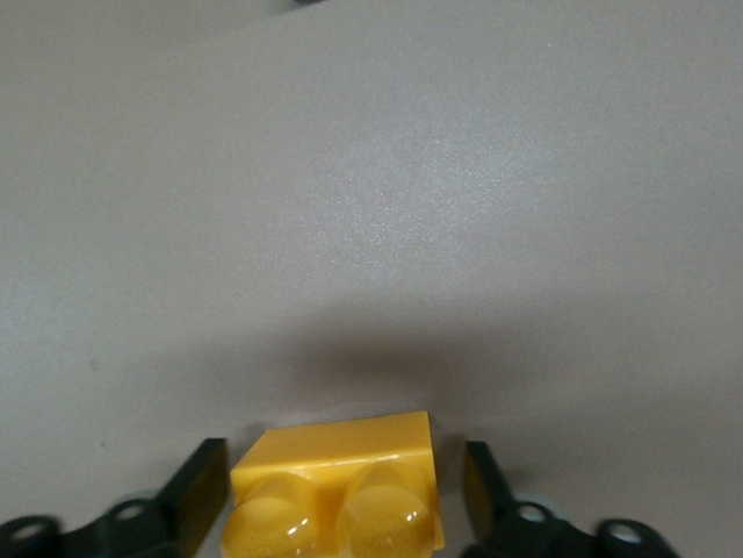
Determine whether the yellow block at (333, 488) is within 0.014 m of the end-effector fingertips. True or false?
False
